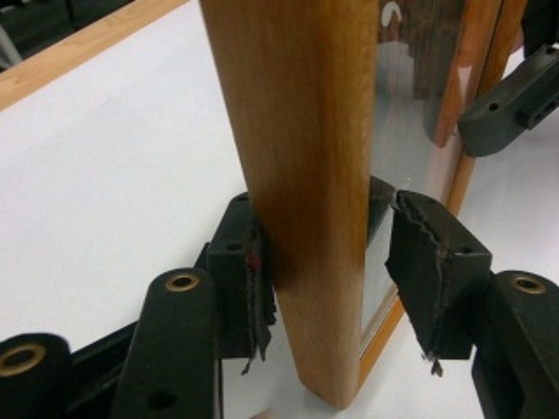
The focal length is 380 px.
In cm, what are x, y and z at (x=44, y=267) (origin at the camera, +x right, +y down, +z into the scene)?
(-12.1, 3.0, 20.0)

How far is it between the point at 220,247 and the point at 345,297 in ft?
0.103

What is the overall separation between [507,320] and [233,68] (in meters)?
0.060

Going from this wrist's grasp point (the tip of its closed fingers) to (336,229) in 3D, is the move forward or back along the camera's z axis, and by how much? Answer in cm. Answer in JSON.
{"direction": "back", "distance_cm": 3.9}

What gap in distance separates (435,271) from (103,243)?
0.185m

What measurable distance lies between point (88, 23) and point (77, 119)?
1.798 m

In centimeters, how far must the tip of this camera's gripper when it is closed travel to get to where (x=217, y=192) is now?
12.9

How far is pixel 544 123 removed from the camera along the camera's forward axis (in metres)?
0.257

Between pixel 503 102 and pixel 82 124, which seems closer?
pixel 503 102

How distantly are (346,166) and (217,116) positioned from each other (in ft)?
0.743

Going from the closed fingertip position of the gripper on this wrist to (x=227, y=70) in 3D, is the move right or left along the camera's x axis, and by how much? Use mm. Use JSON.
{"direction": "left", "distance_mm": 24}

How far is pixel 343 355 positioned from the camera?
0.101 metres

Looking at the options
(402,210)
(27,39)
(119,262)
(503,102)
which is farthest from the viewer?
(27,39)

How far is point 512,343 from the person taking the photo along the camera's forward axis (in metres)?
0.056

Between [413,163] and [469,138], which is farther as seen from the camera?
[469,138]

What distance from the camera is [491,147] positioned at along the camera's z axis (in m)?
0.135

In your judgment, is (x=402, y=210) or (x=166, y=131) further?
(x=166, y=131)

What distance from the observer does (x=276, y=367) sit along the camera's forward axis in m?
0.163

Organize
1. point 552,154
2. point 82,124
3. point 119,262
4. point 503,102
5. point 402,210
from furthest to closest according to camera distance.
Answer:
1. point 82,124
2. point 552,154
3. point 119,262
4. point 503,102
5. point 402,210

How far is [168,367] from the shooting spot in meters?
0.053

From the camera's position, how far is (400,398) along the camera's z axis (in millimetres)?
152

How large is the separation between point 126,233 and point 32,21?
2081 millimetres

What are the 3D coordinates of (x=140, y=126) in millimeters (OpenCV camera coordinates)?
(-97, -58, 271)

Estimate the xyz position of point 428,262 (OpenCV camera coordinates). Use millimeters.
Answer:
(30, 11, 75)

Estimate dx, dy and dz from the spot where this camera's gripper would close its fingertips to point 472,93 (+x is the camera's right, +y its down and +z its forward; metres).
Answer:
(0.058, -0.046, 0.028)

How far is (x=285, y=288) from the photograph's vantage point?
3.75 inches

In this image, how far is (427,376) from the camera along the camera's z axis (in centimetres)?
15.7
